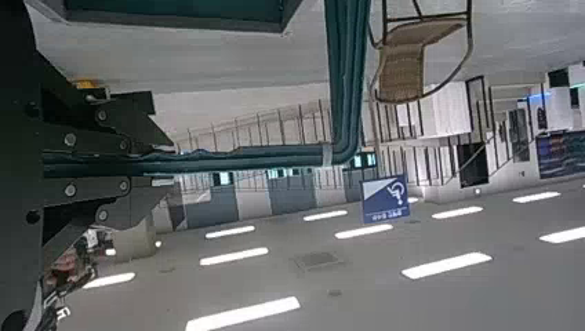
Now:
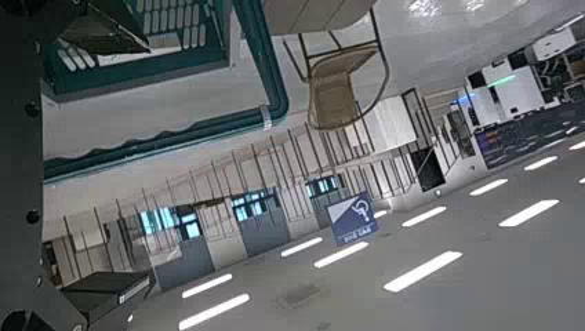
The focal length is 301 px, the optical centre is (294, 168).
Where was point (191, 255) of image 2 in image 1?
[219, 201]
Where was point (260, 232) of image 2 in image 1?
[288, 193]
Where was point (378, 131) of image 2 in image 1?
[431, 116]
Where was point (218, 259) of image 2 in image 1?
[244, 211]
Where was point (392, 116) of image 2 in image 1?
[450, 102]
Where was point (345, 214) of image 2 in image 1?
[379, 193]
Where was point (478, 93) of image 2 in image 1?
[555, 93]
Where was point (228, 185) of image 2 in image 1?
[267, 141]
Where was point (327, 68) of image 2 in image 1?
[404, 36]
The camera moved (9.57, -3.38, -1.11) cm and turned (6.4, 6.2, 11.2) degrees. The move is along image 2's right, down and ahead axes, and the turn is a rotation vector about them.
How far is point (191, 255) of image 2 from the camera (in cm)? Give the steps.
Match in image 1: (219, 201)
Lens distortion: small
Corrected for the turn = (219, 201) rotated by (-6.4, -6.2, -11.2) degrees = (193, 255)
Shift in x = 193 − 191 = 2 px, too small to triangulate
Depth by eye ≈ 776.6 cm
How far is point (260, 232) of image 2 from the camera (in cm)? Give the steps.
Match in image 1: (288, 193)
Lens distortion: small
Corrected for the turn = (288, 193) rotated by (-6.4, -6.2, -11.2) degrees = (263, 231)
Shift in x = 263 − 260 = 3 px, too small to triangulate
Depth by eye ≈ 812.0 cm
